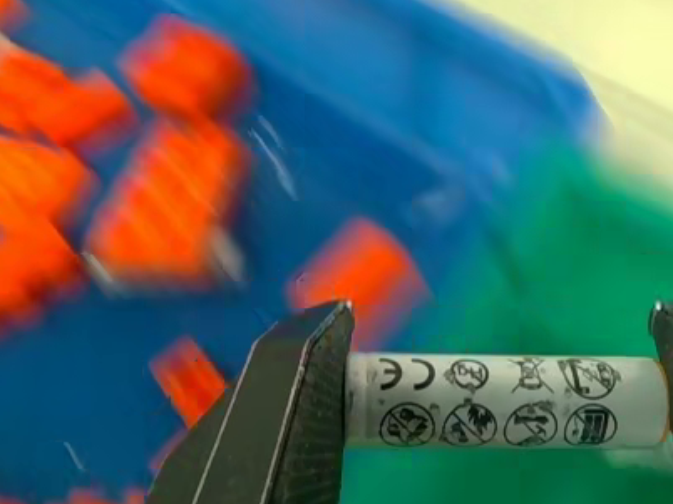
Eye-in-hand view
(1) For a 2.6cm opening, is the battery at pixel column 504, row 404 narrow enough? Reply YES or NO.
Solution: YES
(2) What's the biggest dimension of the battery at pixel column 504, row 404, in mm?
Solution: Roughly 46mm.
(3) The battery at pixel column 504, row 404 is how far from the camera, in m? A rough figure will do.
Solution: About 0.09m.
